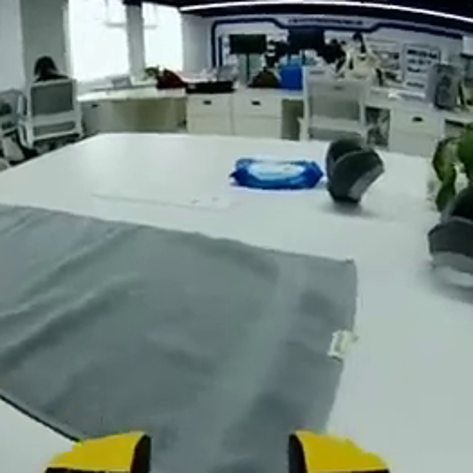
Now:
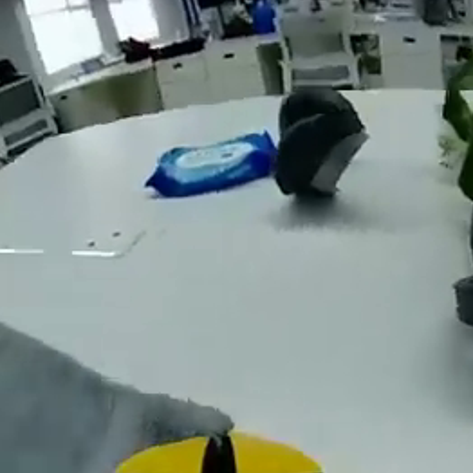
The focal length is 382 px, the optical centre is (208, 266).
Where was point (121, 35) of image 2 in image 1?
[149, 61]
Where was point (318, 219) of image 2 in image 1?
[349, 212]
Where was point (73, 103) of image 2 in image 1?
[102, 113]
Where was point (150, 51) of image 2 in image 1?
[182, 83]
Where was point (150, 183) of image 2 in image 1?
[233, 175]
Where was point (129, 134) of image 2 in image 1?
[190, 143]
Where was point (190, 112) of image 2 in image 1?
[240, 140]
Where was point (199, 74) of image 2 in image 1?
[225, 114]
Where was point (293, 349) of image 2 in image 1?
[343, 259]
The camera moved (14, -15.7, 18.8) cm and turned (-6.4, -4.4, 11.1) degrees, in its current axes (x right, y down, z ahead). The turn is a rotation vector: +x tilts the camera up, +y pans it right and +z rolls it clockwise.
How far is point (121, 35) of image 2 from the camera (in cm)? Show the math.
Same point in image 1: (149, 61)
Lens distortion: too large to triangulate
Depth by eye ≈ 553.6 cm
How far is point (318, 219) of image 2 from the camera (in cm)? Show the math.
Same point in image 1: (349, 212)
Lens distortion: too large to triangulate
Depth by eye ≈ 38.6 cm
